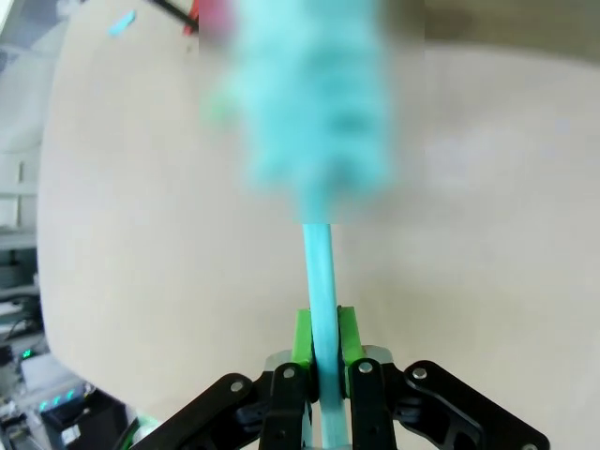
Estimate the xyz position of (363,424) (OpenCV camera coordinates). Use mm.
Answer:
(16, 51, 79)

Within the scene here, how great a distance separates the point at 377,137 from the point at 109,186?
0.355 metres

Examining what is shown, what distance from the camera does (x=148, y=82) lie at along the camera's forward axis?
0.329m

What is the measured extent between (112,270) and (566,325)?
46.5 cm

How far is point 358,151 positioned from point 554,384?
0.267 meters

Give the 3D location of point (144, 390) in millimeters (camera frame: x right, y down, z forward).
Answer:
(-197, 198, 358)

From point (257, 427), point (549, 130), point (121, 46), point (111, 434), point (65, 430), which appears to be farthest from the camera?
point (111, 434)

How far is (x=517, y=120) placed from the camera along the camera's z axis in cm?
21.4

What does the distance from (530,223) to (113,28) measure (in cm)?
52.5

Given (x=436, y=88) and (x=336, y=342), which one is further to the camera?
(x=436, y=88)

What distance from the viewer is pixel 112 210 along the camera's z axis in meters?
0.355

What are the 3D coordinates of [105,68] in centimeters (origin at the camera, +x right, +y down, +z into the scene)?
(-26.0, -21.2, 35.8)

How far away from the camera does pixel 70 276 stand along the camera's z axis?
39.6 cm

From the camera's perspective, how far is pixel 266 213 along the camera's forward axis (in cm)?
28.7

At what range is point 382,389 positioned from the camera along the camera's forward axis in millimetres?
91

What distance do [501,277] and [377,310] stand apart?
10.1 centimetres

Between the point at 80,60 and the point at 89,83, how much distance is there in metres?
0.065

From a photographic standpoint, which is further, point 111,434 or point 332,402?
point 111,434

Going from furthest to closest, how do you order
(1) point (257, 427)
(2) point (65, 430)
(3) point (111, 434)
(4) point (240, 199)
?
(3) point (111, 434) > (2) point (65, 430) > (4) point (240, 199) > (1) point (257, 427)

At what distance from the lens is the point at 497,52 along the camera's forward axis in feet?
0.700

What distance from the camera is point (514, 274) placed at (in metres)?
0.222

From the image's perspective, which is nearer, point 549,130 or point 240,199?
point 549,130

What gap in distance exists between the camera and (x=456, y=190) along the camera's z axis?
0.769ft
